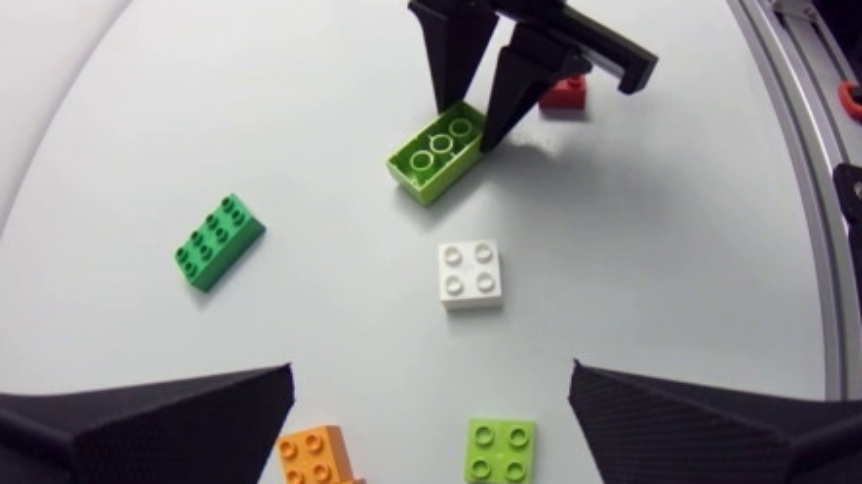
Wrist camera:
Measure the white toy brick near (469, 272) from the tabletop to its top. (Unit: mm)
22 mm
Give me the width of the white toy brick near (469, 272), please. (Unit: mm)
31 mm
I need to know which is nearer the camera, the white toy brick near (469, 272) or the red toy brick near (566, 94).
the white toy brick
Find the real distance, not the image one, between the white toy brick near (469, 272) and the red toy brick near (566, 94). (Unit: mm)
137 mm
